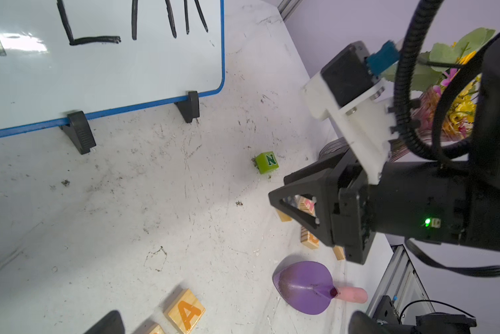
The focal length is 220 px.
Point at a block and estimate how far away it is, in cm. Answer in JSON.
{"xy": [185, 311], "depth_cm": 22.5}
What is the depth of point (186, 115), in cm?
31.1
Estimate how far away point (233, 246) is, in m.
0.30
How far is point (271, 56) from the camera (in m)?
0.53
